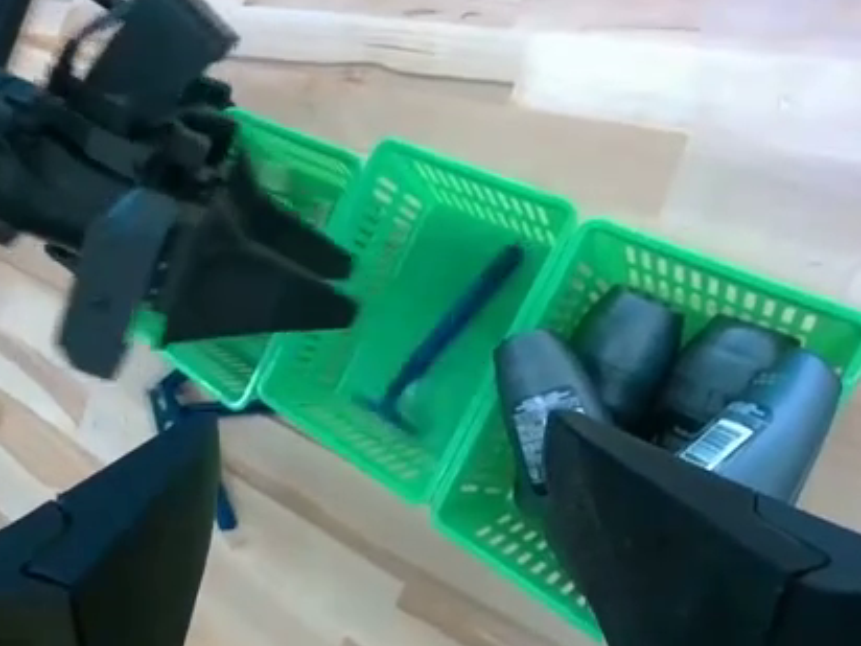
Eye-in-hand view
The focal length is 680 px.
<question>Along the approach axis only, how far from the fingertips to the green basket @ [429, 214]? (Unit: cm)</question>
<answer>28.9</answer>
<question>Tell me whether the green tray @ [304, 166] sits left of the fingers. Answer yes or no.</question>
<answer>yes</answer>
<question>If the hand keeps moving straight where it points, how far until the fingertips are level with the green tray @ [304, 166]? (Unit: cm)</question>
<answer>31.8</answer>
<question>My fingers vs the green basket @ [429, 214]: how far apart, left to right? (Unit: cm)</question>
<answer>right by 4.3</answer>
